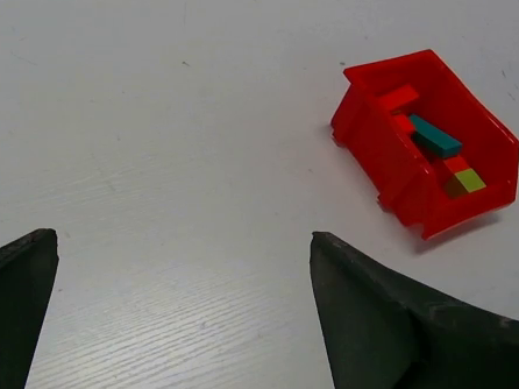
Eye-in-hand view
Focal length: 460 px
how long is the red plastic bin at [409, 182]
Report lengths in cm.
19.7 cm.

would the red plastic bin at [409, 182] be more than 7 cm across
Write 1 for yes and 0 for no.
1

For the red plastic bin at [409, 182] and the teal bar at [427, 135], whose distance to the camera is larger?
The teal bar.

dist the teal bar at [427, 135] to the red plastic bin at [409, 182]? Report lengths in cm.
9.7 cm.

